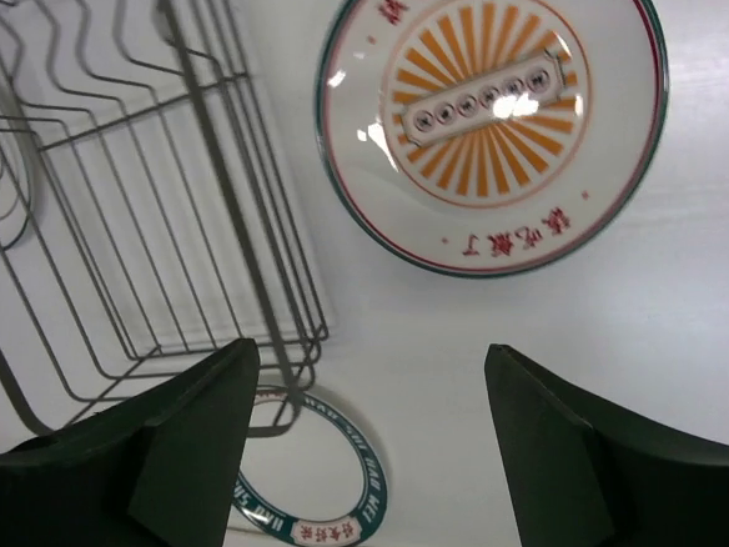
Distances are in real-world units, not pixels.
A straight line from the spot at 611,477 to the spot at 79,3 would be 45.4 centimeters long.
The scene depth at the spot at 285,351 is 41.2 centimeters.
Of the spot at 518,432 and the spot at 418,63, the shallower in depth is the spot at 518,432.
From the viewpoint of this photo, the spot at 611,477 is 7.0 centimeters away.
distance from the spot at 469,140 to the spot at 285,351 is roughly 22.5 centimeters
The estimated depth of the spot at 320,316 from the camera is 38.7 centimeters.
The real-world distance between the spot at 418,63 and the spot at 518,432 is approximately 25.3 centimeters.
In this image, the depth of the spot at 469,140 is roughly 30.8 centimeters.
